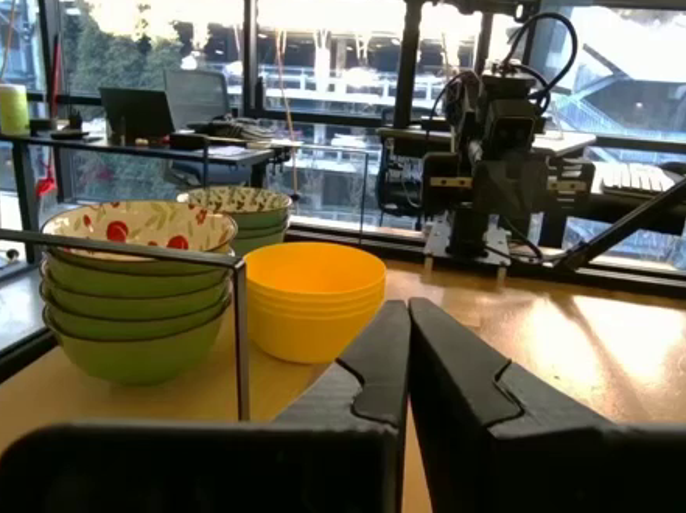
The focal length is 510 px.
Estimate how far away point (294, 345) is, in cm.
38.1
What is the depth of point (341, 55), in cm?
308.1
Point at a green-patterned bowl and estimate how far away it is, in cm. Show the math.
Location: (92, 282)
Endpoints: (49, 273), (210, 286)
Size in pixels = sqrt((210 - 49)^2 + (286 - 273)^2) = 162 px
Real size: about 9.4 cm
Distance = focal length * real size / size in pixels = 510 * 9.4 / 162 = 29.6 cm
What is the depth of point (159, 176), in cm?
333.5
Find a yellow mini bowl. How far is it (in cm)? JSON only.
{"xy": [327, 272], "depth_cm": 45.6}
